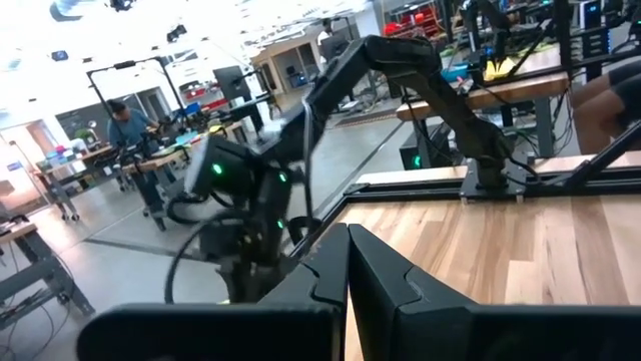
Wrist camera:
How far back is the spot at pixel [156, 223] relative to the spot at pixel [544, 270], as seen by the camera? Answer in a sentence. My estimate is 3.67 metres.
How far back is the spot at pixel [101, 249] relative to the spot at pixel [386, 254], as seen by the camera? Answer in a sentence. My estimate is 3.85 metres.
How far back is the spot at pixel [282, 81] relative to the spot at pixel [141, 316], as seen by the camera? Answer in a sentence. My estimate is 5.62 metres.
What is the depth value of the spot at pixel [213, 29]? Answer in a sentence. Its depth is about 5.22 metres.
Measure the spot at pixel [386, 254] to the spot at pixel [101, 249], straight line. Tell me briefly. About 4.78 metres.
